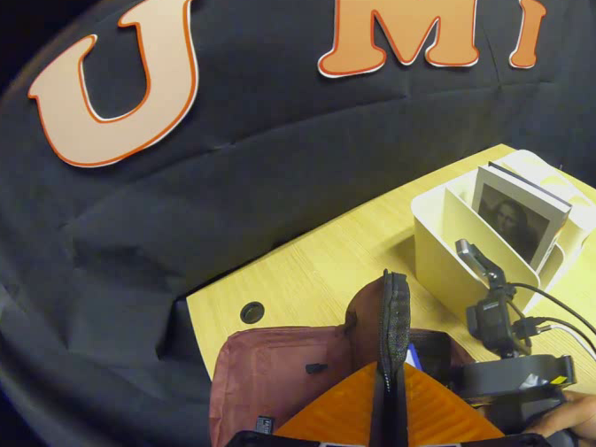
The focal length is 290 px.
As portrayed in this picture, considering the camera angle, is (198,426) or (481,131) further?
(481,131)

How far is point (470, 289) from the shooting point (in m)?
0.339

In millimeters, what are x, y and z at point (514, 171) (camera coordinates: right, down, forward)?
(421, -137, 442)

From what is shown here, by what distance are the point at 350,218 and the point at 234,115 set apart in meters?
0.418

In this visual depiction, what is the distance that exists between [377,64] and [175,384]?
2.592 feet

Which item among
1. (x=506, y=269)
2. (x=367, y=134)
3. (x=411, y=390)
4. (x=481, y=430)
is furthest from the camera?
(x=367, y=134)

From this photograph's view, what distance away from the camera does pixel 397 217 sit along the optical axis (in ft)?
2.155

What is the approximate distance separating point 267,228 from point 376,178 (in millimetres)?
282

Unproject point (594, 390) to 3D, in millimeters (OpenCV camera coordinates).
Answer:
(466, 318, 185)

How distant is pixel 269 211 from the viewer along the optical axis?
22.30 inches

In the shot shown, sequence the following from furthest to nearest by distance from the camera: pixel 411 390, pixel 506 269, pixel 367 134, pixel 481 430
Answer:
pixel 367 134 → pixel 506 269 → pixel 411 390 → pixel 481 430

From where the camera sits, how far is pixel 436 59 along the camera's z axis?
423mm

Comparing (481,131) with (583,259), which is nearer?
(583,259)

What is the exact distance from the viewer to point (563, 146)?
81.3cm

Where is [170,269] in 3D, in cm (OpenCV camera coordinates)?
(-26.8, 9.5, 53.6)

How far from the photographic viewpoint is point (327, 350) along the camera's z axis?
0.368 meters

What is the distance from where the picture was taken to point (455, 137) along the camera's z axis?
63.5cm

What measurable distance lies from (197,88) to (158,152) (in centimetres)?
11.6

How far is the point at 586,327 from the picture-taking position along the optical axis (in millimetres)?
278

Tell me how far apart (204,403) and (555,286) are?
80.8 centimetres

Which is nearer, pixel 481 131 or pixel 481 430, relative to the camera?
pixel 481 430

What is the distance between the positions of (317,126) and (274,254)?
0.347 m

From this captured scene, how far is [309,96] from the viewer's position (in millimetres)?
418
